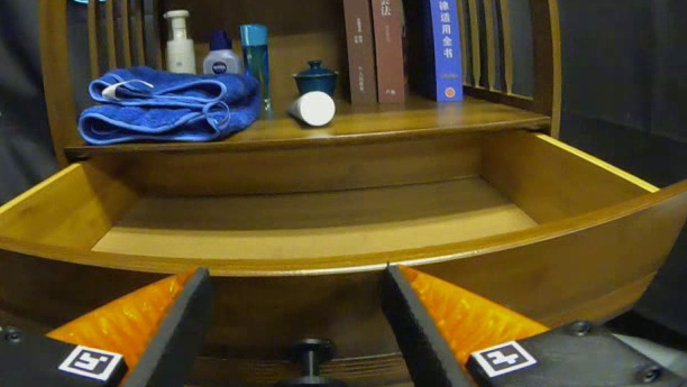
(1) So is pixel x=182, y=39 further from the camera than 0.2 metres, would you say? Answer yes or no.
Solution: yes
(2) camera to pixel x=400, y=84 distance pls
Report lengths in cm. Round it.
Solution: 50
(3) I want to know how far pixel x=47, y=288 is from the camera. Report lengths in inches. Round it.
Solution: 6
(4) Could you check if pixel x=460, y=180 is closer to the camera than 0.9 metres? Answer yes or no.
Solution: yes
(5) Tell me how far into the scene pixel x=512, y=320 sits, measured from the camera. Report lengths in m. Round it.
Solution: 0.10
